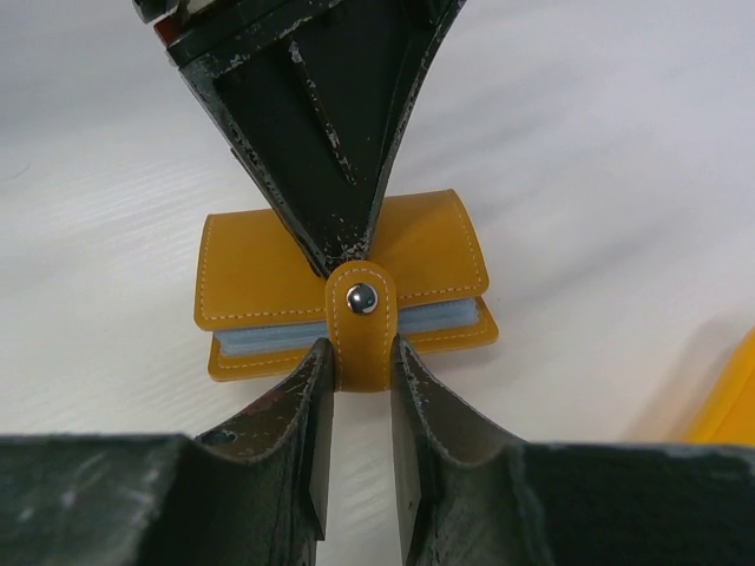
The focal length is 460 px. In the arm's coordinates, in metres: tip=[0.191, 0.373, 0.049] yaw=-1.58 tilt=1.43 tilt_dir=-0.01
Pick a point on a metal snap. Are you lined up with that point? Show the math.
Metal snap: at (361, 300)
Spot straight below the gripper: (365, 349)
Error right in the image ≈ -0.002 m
Error up in the image ≈ 0.009 m
Image right, in the arm's axes = (cos(yaw), sin(yaw)) = (cos(-1.58), sin(-1.58)) = (-0.009, -1.000)
Image up, in the arm's axes = (-sin(yaw), cos(yaw)) = (1.000, -0.009)
Move = error right × image right + error up × image up = -0.002 × (-0.009, -1.000) + 0.009 × (1.000, -0.009) = (0.009, 0.002) m
Goal = tip + move = (0.191, 0.373) + (0.009, 0.002) = (0.200, 0.375) m
Distance to move = √(0.009² + 0.002²) = 0.009 m
Lined up (within 0.02 m)? 0.009 < 0.02, so yes
